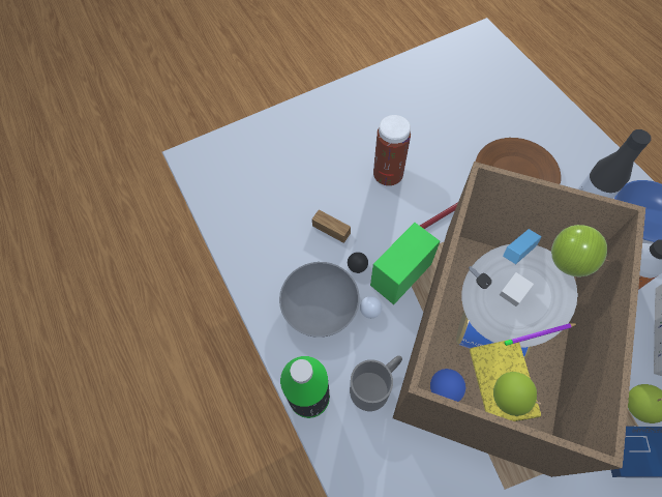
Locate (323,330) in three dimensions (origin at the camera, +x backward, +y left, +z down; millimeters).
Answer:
(-881, 14, 146)

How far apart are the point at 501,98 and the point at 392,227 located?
0.43 m

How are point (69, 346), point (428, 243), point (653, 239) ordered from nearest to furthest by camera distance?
point (428, 243), point (653, 239), point (69, 346)

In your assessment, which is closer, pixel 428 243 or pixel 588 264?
pixel 588 264

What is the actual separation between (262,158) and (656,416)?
0.85 meters

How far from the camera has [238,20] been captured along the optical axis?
92.04 inches

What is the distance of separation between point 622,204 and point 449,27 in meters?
1.81

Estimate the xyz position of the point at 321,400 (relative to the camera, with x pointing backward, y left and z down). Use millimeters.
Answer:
(-736, 15, 224)

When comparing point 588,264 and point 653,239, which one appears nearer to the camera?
point 588,264

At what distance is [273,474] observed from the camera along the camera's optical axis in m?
1.45

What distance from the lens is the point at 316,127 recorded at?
1.11m

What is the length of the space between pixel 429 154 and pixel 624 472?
2.190ft

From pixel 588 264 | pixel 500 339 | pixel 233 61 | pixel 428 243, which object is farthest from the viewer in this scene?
pixel 233 61

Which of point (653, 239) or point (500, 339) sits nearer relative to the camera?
point (500, 339)

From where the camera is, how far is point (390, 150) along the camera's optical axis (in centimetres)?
92.6

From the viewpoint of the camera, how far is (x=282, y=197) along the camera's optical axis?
3.367 ft

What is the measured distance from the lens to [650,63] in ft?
7.09

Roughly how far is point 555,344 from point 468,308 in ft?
0.61

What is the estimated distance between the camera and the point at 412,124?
1.11 meters

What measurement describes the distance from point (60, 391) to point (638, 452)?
5.101 ft

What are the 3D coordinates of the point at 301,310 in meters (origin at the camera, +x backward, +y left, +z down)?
(-0.909, 0.054, 0.113)

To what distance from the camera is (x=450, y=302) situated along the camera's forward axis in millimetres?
911

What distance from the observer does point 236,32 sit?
2.30 metres
